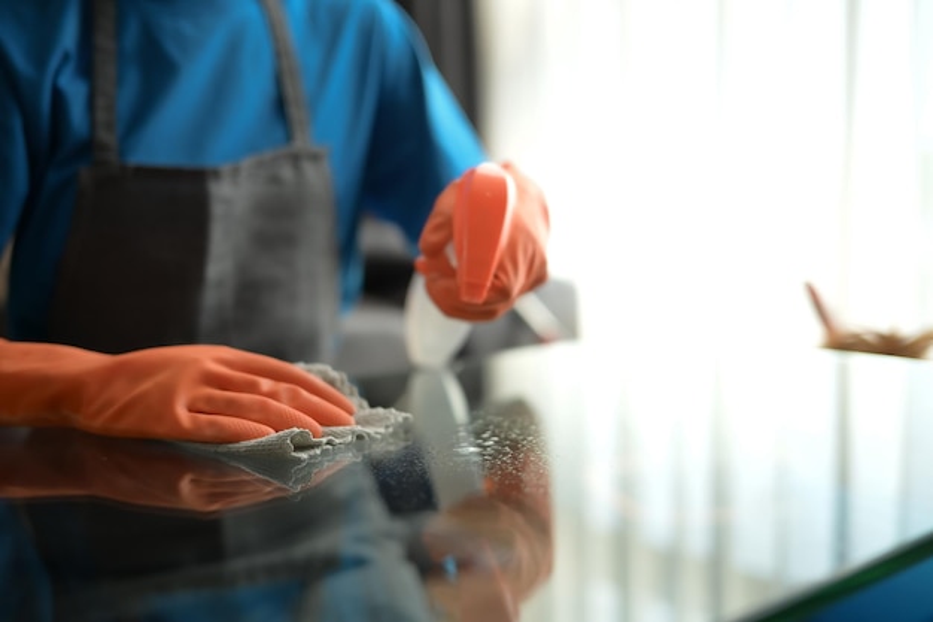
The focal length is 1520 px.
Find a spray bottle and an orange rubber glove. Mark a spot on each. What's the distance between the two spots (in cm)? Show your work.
Spray bottle: pixel (468, 264), depth ~ 126.8 cm
Orange rubber glove: pixel (511, 261), depth ~ 132.6 cm
Offset in the image plane ~ 3.8 cm
Depth offset = 132.6 - 126.8 = 5.8 cm
Straight-line distance = sqrt(offset in the image plane**2 + depth offset**2) = sqrt(3.8**2 + 5.8**2) = 6.9 cm
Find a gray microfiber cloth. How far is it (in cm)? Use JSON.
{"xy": [307, 449], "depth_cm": 111.0}
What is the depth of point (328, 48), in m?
1.701
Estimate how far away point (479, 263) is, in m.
1.268
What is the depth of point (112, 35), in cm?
153.1
